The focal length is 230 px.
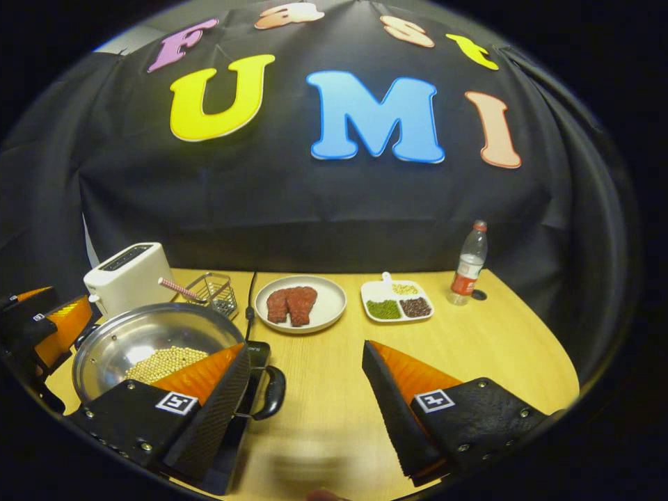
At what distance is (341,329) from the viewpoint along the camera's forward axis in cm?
43.7

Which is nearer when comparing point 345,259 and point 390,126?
point 390,126

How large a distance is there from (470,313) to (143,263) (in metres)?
0.77

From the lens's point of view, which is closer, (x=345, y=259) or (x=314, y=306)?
(x=314, y=306)

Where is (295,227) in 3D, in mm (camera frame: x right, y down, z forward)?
(-103, -70, 597)

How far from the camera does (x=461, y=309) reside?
479 mm

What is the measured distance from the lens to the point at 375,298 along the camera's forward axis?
1.705 feet

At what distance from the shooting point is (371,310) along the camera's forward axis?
480 mm

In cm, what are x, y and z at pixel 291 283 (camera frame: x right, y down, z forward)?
(-10.9, 9.7, 56.6)

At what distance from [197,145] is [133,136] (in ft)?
0.95

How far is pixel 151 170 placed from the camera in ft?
1.60

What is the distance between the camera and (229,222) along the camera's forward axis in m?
0.58

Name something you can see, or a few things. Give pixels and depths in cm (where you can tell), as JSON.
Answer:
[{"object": "bare table", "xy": [483, 355]}, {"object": "pot", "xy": [136, 341], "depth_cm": 22.1}, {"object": "cooktop", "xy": [257, 355], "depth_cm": 29.1}]

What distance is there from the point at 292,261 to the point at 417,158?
18.87 inches

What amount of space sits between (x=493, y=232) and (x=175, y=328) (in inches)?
33.92

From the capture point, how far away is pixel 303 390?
0.29m

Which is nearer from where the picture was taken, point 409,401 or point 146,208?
point 409,401

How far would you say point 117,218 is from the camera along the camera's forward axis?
497 mm
